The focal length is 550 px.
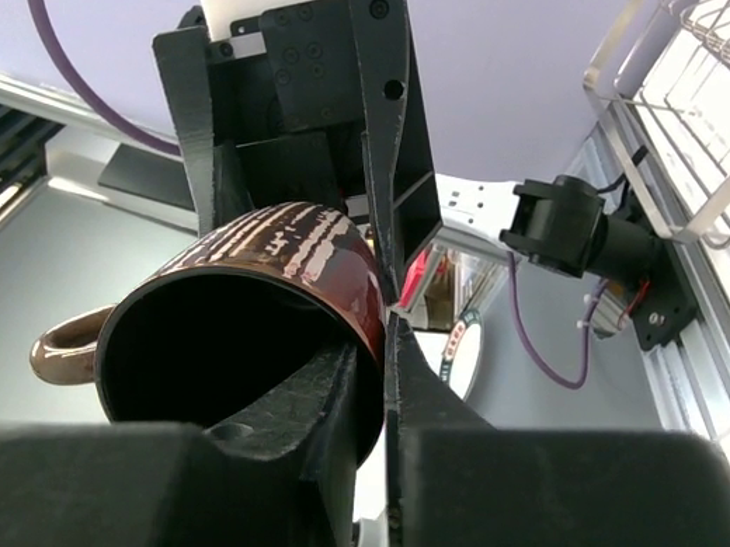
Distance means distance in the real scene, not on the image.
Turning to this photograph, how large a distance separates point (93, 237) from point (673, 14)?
12.732ft

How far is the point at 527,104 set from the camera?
757 mm

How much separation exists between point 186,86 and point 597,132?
674mm

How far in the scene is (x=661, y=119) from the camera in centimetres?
60.4

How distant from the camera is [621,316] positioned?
0.556 metres

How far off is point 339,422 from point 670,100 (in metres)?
0.653

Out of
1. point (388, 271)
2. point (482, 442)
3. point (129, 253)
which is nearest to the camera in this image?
point (482, 442)

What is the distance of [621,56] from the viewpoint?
0.565 metres

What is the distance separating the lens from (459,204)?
55.3 cm

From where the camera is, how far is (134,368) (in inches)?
5.39

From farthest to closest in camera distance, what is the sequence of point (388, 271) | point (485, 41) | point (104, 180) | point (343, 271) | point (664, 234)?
point (104, 180) > point (485, 41) > point (664, 234) > point (388, 271) > point (343, 271)

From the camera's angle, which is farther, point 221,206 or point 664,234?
point 664,234

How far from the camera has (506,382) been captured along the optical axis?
82.1cm

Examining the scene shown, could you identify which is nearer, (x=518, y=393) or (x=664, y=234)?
(x=664, y=234)

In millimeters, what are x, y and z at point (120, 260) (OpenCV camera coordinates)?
(-1622, -90, 3733)

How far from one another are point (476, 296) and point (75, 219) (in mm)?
3628

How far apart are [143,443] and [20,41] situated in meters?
0.931

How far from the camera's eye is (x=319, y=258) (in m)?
0.133

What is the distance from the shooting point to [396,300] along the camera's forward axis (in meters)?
0.180

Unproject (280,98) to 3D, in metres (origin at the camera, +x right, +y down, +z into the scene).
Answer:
(-0.036, -0.074, 0.233)

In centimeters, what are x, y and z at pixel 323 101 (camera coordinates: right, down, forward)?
(-1.7, -7.3, 23.2)

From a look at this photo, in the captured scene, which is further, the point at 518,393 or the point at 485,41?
the point at 518,393

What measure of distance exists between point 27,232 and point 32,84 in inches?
138.30
